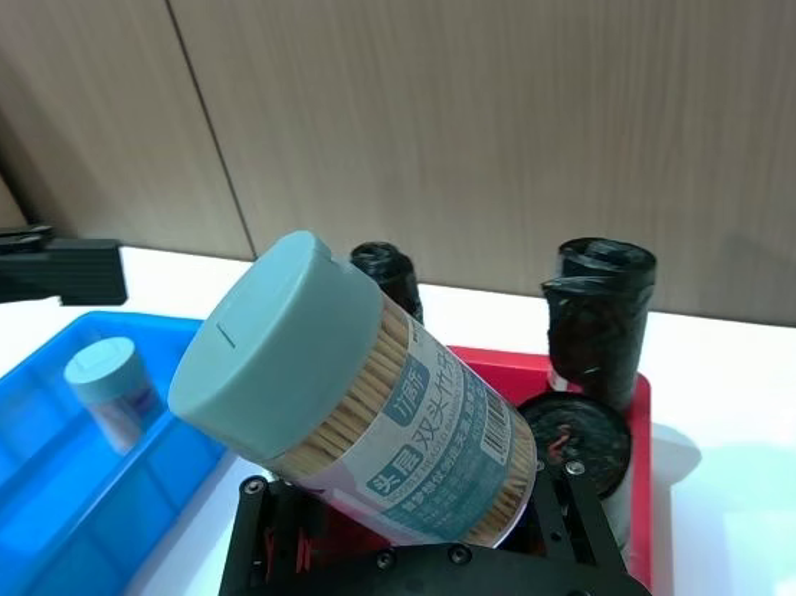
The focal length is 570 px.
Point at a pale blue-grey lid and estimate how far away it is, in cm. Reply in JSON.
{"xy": [277, 354], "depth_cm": 9.7}
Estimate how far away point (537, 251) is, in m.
0.498
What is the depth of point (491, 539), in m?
0.123
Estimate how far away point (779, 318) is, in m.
0.438
